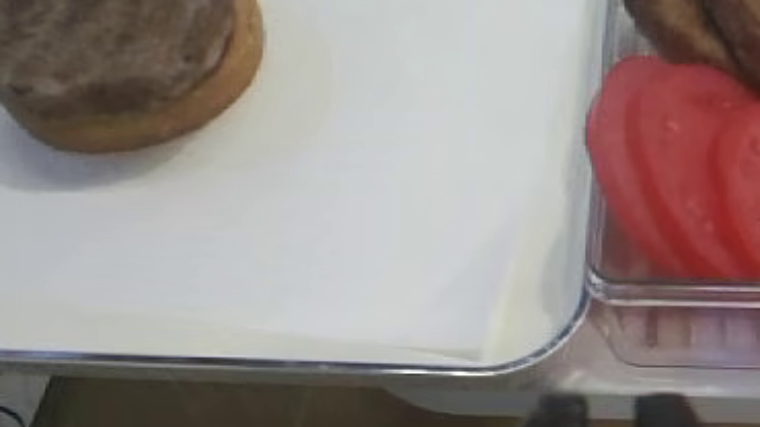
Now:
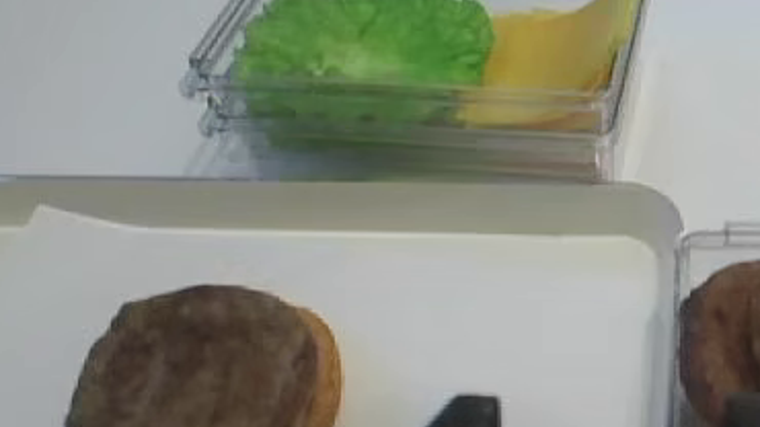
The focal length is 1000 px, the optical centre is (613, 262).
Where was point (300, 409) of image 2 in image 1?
[217, 37]
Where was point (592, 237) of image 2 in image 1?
out of view
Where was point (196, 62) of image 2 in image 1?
out of view
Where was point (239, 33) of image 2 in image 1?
out of view
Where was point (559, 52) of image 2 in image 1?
out of view
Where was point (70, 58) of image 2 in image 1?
out of view
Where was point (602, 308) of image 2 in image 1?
out of view
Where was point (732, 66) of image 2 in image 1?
out of view
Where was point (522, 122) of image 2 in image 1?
out of view
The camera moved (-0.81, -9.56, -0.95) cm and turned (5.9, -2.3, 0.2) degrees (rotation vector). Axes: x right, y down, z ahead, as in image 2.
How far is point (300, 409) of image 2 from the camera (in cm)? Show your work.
In image 1: (217, 37)
Lens distortion: small
With the camera's turn undone = (217, 37) rotated by (-5.9, 2.3, -0.2) degrees = (269, 147)
Shift in y = 147 - 409 = -262 px
Pixels from centre = 147 - 262 = -115 px
Depth = (focal length * move down - pixels from centre * move ahead) / shift = (1000 * (-9.56) - (-115) * (-0.95)) / (-262) = (-9560 - 109.25) / (-262) = -9669.25 / (-262) = 36.9 cm
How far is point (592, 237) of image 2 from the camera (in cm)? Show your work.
In image 1: out of view, so can't triangulate
Depth by eye: about 45.9 cm
